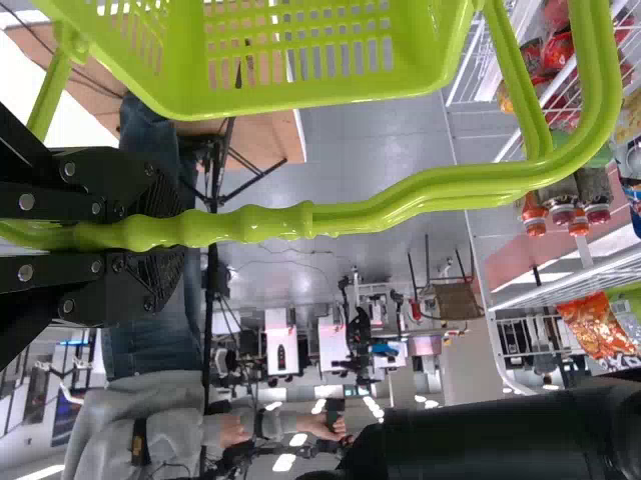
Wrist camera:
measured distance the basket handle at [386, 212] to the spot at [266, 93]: 26 centimetres
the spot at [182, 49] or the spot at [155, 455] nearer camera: The spot at [182, 49]
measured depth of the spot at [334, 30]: 39 centimetres
